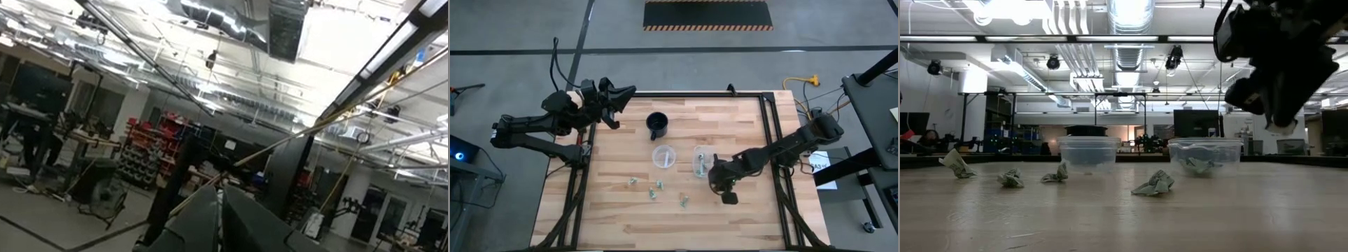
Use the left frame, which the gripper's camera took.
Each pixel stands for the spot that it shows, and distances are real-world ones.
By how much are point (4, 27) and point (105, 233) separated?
11.235ft

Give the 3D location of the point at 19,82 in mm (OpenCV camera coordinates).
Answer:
(-2356, -502, 3724)

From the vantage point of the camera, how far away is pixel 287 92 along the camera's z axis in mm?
4828

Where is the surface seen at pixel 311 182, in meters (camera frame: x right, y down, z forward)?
(1.183, 0.785, 4.786)

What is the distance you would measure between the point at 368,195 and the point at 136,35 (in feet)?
12.802

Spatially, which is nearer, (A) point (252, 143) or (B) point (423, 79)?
(B) point (423, 79)

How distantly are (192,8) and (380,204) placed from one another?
3535 millimetres

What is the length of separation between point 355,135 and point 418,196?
45.23 inches

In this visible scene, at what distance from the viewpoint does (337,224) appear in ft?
15.517

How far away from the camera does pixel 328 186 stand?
4772 mm

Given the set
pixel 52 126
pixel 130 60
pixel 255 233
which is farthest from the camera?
pixel 130 60

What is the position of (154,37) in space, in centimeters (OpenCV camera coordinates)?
(-99.3, -125.0, 481.2)

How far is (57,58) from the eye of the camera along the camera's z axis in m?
4.774

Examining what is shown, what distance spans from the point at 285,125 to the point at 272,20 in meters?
2.072

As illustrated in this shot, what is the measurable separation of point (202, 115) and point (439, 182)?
3327 millimetres

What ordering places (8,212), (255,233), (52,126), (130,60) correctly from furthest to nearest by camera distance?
(130,60), (52,126), (8,212), (255,233)

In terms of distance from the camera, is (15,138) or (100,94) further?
(100,94)

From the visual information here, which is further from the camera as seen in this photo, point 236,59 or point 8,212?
point 236,59

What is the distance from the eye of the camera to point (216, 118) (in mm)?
4932

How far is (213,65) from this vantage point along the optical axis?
4.927 m

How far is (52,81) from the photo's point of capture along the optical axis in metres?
3.834

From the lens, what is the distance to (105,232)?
134.49 inches

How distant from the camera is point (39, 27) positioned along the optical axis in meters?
4.682
